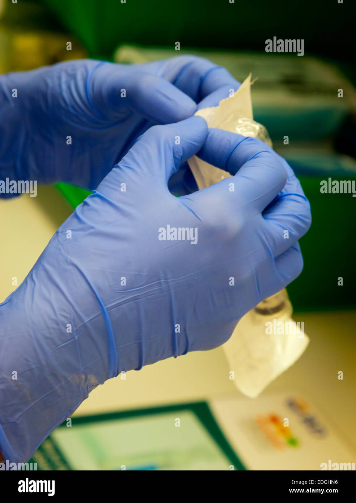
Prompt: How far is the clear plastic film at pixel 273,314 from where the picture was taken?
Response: 15.6 inches

